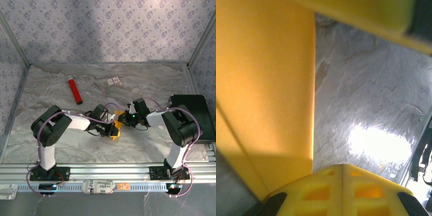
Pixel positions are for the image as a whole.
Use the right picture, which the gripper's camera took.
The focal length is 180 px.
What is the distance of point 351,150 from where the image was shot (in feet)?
0.36

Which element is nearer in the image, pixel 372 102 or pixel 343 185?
pixel 343 185

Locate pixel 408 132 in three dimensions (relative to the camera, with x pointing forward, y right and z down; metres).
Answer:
(0.211, 0.105, 0.030)

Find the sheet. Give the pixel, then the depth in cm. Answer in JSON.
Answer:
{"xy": [259, 81], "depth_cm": 5.5}

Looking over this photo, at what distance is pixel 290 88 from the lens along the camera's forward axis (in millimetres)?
64

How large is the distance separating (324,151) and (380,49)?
7.1cm

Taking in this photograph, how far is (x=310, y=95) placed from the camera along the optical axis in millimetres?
72

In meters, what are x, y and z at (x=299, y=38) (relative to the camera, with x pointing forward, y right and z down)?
(0.062, -0.008, -0.024)

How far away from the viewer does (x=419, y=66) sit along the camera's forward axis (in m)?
0.18

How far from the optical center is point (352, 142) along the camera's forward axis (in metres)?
0.11

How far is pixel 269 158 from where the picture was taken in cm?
6.3

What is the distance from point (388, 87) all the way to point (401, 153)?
112mm

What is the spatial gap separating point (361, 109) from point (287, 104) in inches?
2.18

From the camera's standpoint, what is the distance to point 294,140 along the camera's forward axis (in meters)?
0.07

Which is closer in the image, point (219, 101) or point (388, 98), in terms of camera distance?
point (219, 101)

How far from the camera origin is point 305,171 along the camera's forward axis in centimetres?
7.9

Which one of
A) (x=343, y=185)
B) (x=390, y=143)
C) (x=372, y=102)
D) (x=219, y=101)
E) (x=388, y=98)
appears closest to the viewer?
(x=219, y=101)

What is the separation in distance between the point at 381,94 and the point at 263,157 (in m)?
0.09
